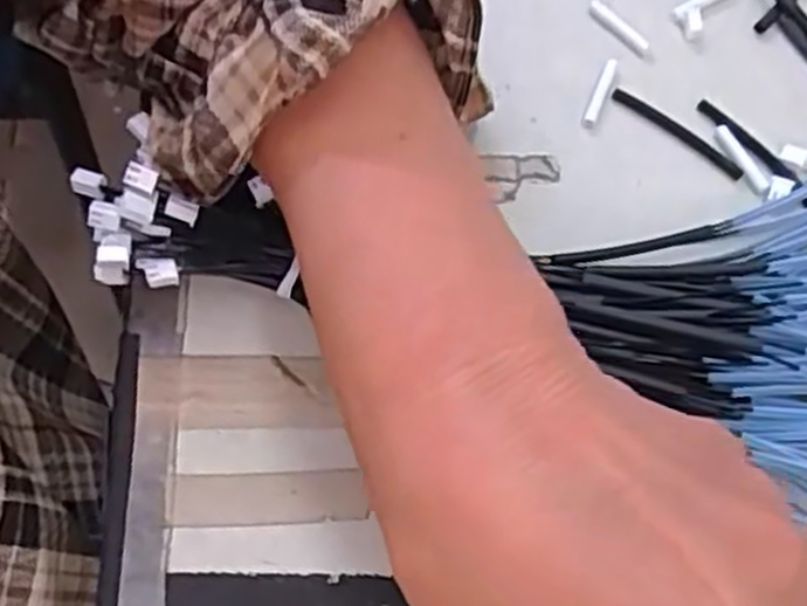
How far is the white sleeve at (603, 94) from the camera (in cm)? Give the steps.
Edges: (616, 59), (586, 129)
Real size: about 2.5 cm
Apparent size = sqrt((616 - 586)^2 + (129 - 59)^2) = 76 px
Focal length: about 930 px
Depth = focal length * real size / apparent size = 930 * 2.5 / 76 = 30.6 cm
